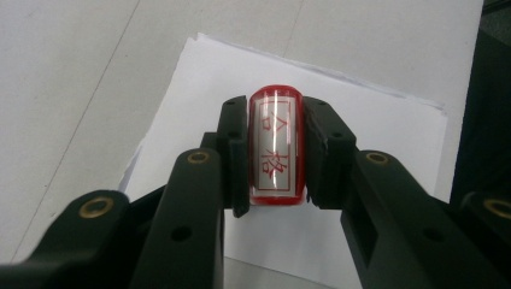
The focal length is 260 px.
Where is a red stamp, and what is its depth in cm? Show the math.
Pixel: (276, 147)
Edge pixels: (276, 86), (276, 204)
Size in pixels = 204 - 86 = 118 px
Physical size ≈ 4.7 cm
Distance = focal length · physical size / size in pixels = 260 · 4.7 / 118 = 10.4 cm
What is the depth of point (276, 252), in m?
0.13
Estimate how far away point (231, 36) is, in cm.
14.7
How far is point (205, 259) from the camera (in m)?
0.05
